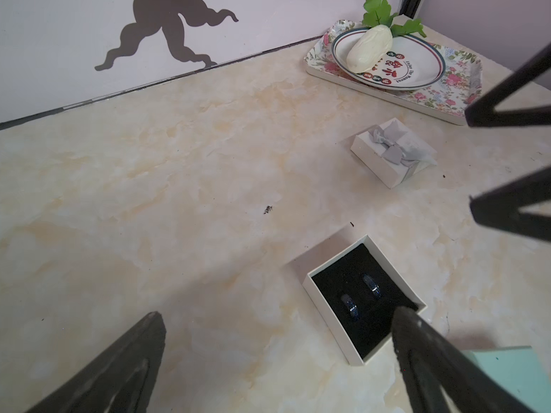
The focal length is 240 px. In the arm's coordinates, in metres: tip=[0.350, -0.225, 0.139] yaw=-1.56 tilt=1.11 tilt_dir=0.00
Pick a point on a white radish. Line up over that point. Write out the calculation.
White radish: pixel (371, 49)
Spot straight below the gripper: (271, 354)
Error right in the image: about 0.161 m
Error up in the image: about 0.398 m
Image right, in the arm's axes = (cos(yaw), sin(yaw)) = (cos(-1.56), sin(-1.56)) = (0.011, -1.000)
Image up, in the arm's axes = (-sin(yaw), cos(yaw)) = (1.000, 0.011)
Move = error right * image right + error up * image up = 0.161 * (0.011, -1.000) + 0.398 * (1.000, 0.011) = (0.400, -0.157) m
New position = tip + move = (0.350, -0.225) + (0.400, -0.157) = (0.750, -0.382) m
Length of the move = sqrt(0.400^2 + (-0.157)^2) = 0.430 m
Lined up before moving (within 0.02 m)? 0.430 >= 0.02, so no
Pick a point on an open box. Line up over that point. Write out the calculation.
Open box: pixel (362, 300)
Spot straight below the gripper: (271, 354)
Error right in the image: about 0.078 m
Error up in the image: about 0.035 m
Image right, in the arm's axes = (cos(yaw), sin(yaw)) = (cos(-1.56), sin(-1.56)) = (0.011, -1.000)
Image up, in the arm's axes = (-sin(yaw), cos(yaw)) = (1.000, 0.011)
Move = error right * image right + error up * image up = 0.078 * (0.011, -1.000) + 0.035 * (1.000, 0.011) = (0.036, -0.078) m
New position = tip + move = (0.350, -0.225) + (0.036, -0.078) = (0.386, -0.303) m
Length of the move = sqrt(0.036^2 + (-0.078)^2) = 0.086 m
Lined up before moving (within 0.02 m)? 0.086 >= 0.02, so no
